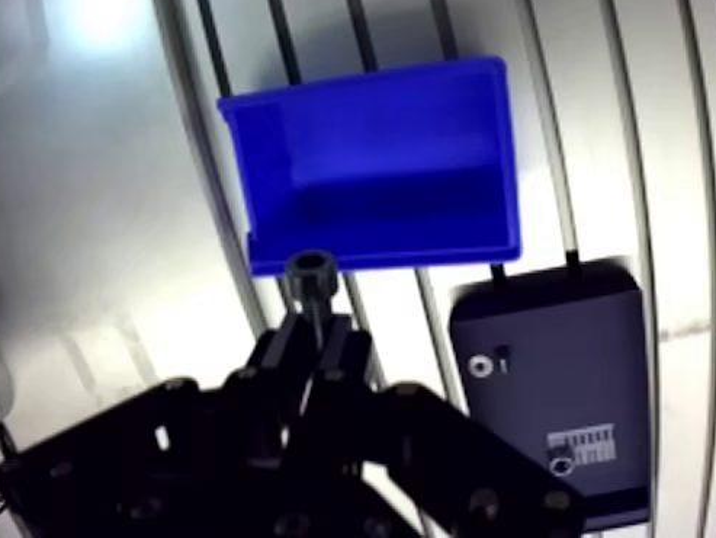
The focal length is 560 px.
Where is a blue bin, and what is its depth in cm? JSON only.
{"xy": [375, 151], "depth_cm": 34.1}
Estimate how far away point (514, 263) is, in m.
0.359
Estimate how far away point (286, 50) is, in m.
0.331
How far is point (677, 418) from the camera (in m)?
0.387
